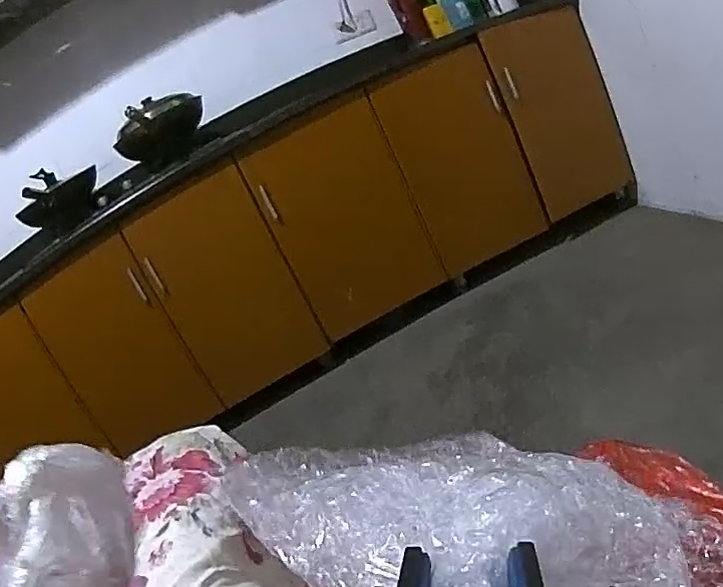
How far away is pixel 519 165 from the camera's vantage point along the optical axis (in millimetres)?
1892

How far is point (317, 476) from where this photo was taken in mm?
157

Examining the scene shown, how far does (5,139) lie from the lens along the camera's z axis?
79.53 inches

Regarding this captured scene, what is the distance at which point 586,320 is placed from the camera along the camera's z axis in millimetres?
1479

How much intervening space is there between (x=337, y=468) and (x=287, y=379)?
1.82 metres

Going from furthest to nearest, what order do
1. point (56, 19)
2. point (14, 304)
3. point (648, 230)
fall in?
point (56, 19) > point (648, 230) > point (14, 304)

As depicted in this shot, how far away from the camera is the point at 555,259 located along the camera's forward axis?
6.204 ft

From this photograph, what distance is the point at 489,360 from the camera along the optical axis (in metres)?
1.52

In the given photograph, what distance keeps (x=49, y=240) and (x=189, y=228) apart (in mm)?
760

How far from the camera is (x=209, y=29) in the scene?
2.12 meters

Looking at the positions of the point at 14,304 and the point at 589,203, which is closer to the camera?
the point at 14,304

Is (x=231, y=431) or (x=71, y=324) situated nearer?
(x=71, y=324)

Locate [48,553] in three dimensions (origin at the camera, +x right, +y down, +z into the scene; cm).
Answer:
(-9.9, 7.2, 15.9)

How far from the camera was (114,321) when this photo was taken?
5.654 feet

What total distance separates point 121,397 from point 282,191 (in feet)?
2.53

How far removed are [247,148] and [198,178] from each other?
6.28 inches

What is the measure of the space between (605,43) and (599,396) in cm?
121.8

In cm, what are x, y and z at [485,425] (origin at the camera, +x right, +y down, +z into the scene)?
(26.4, 28.0, 128.1)

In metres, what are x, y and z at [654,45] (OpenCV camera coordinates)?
(0.797, -0.758, 1.551)

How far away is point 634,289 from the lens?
149.7 centimetres

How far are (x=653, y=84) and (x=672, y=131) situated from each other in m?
0.16

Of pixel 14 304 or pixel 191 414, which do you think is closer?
pixel 14 304

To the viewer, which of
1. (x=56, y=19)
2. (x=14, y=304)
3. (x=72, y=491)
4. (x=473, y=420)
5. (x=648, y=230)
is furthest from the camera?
(x=56, y=19)
